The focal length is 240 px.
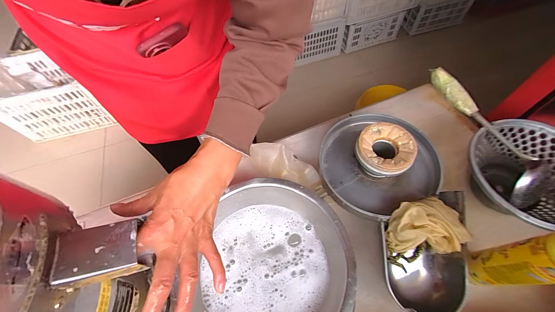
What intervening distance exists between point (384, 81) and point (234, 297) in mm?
1566

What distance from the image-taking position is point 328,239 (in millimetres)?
466

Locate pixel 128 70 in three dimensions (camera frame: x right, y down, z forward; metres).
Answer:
(-0.289, -0.165, 0.463)

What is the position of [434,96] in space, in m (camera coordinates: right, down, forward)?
(0.445, -0.169, 0.677)

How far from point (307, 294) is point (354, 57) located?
6.009 feet

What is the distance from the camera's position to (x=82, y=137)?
4.358 feet

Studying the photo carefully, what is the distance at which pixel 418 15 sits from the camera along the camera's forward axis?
1523 mm

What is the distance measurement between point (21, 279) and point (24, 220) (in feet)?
0.156

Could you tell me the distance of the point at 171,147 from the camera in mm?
849

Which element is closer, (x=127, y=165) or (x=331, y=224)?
(x=331, y=224)

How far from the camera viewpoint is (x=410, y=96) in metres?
0.730

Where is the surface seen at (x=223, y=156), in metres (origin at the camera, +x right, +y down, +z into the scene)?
(-0.063, 0.000, 0.280)

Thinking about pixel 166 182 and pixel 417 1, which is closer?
pixel 166 182

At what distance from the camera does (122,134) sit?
4.484 feet

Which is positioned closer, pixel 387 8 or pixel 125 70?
pixel 125 70

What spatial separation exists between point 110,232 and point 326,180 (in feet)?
1.222

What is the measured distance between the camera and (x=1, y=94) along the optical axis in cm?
120.1

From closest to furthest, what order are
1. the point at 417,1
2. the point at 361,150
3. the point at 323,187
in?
the point at 361,150
the point at 323,187
the point at 417,1

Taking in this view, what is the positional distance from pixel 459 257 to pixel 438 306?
9.2 cm

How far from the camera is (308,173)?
0.548 m

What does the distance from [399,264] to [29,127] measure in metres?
1.753

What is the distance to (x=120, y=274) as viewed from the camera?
8.93 inches

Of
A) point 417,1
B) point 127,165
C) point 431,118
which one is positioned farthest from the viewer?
point 417,1
